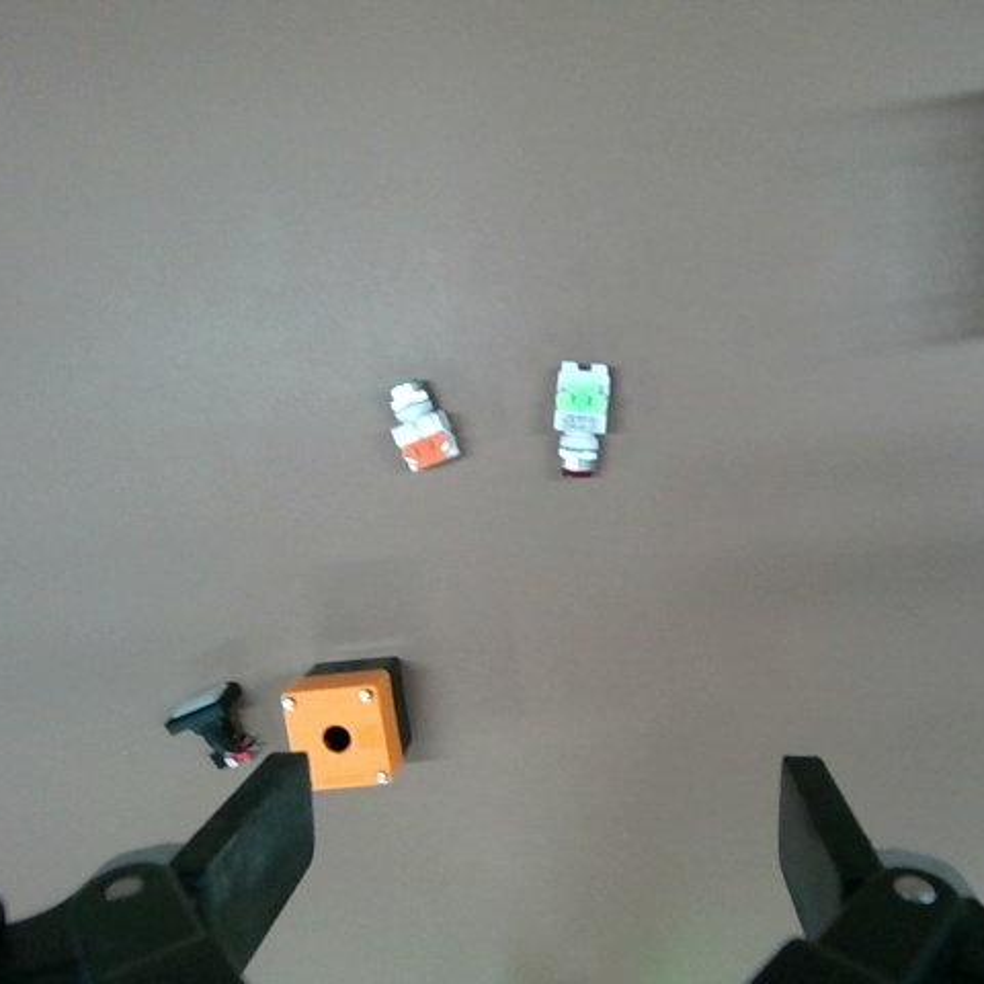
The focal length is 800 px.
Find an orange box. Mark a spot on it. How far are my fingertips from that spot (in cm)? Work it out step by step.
Where the fingertips would meet: at (547, 801), depth ≈ 16.4 cm
Orange box: at (347, 716), depth ≈ 57.8 cm
Forward = object depth − fingertip depth = 57.8 − 16.4 = 41.4 cm
Right of the fingertips ≈ -17.2 cm
Down from the fingertips ≈ 9.5 cm
Distance = √(forward² + right² + down²) = √(41.4² + (-17.2)² + 9.5²) = 45.8 cm
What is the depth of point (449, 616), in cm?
62.8
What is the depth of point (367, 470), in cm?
61.1
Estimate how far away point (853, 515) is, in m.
0.610
